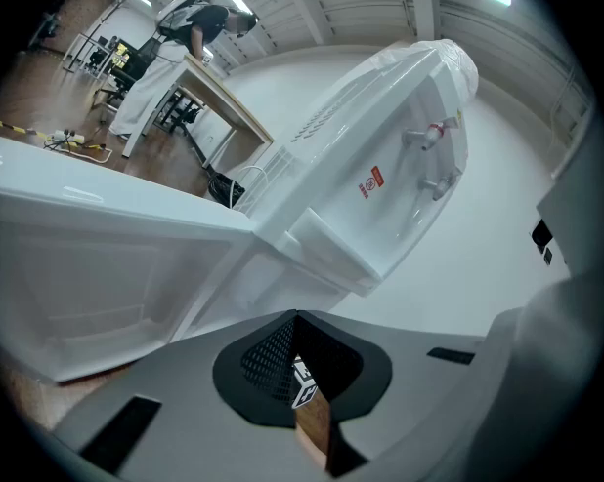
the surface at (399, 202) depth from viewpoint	228 millimeters
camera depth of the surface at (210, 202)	130 millimeters
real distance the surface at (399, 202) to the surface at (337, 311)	727 millimeters
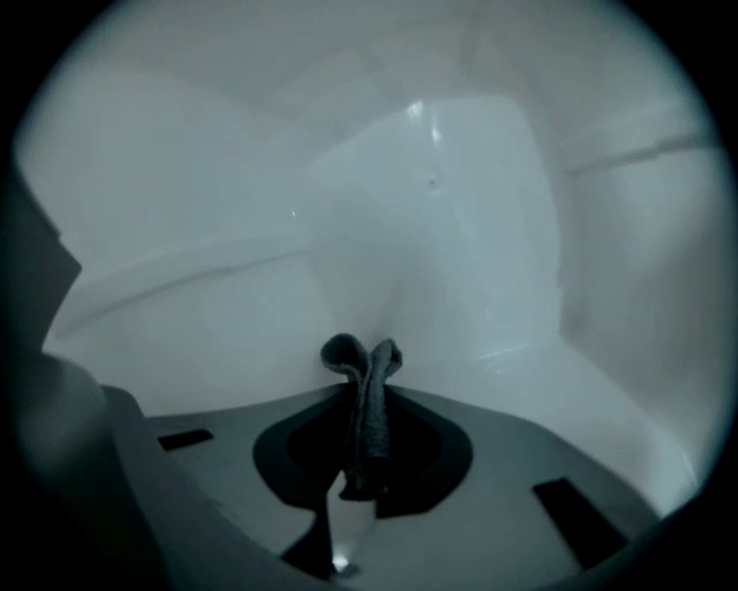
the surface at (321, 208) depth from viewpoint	115 millimeters
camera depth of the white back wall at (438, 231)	105 millimeters
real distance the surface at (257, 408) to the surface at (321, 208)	126 millimeters
